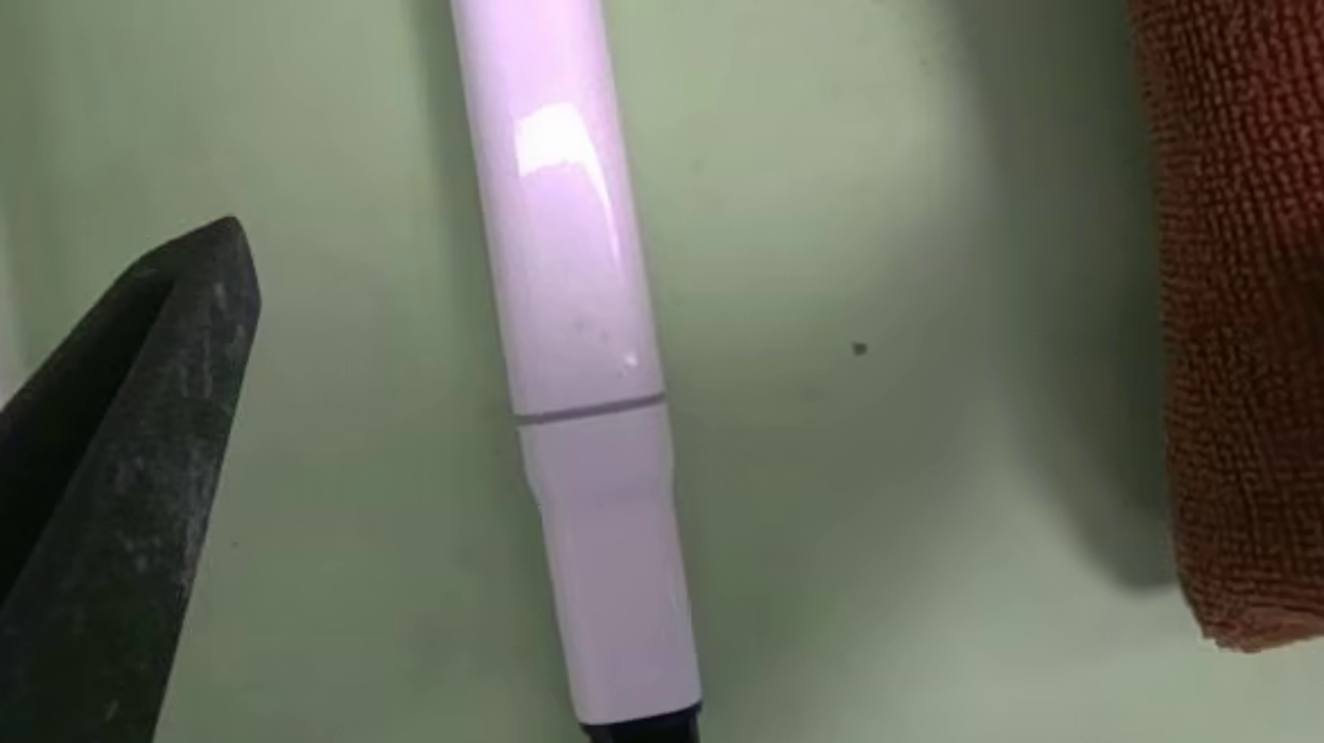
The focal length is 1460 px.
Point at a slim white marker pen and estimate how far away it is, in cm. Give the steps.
Pixel: (577, 348)
Edge pixels: (473, 135), (616, 112)
Size in the image = sqrt((616 - 473)^2 + (135 - 112)^2) = 145 px
True size: about 1.5 cm
Distance = focal length * true size / size in the image = 1460 * 1.5 / 145 = 15.1 cm
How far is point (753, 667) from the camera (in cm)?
16.1
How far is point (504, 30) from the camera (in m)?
0.146
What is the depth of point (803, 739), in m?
0.161
